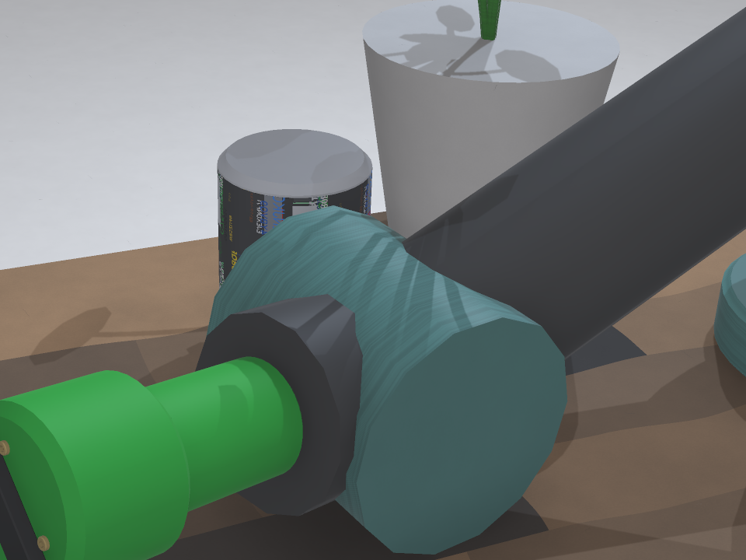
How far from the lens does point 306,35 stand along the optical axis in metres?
3.554

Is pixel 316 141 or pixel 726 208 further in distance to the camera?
pixel 316 141

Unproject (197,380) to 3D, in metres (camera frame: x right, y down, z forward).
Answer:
(-0.064, 0.037, 0.505)

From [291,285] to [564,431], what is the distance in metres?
0.167

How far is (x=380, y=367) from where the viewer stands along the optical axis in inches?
20.46

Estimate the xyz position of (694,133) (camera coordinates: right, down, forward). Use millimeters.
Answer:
(136, -62, 581)

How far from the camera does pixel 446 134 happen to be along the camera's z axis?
0.724 m

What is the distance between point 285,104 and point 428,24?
2.365 m

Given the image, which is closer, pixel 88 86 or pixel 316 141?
pixel 316 141

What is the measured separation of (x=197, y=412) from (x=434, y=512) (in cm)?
11.9

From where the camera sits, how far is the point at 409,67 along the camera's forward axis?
71.4cm

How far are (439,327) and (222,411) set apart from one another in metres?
0.089

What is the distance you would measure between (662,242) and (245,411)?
19.6 centimetres

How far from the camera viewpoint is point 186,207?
8.619 ft

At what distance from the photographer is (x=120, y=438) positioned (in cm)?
45.2

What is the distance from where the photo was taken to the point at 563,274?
0.565 metres

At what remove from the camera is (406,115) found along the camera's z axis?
733mm

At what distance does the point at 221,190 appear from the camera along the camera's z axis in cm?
64.5

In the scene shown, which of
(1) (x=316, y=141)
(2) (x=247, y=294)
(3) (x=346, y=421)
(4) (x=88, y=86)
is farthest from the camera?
(4) (x=88, y=86)

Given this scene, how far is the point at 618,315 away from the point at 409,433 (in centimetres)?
12.0

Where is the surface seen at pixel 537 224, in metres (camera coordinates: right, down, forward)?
(0.068, -0.023, 0.569)

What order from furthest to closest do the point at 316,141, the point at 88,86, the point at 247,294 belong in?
1. the point at 88,86
2. the point at 316,141
3. the point at 247,294
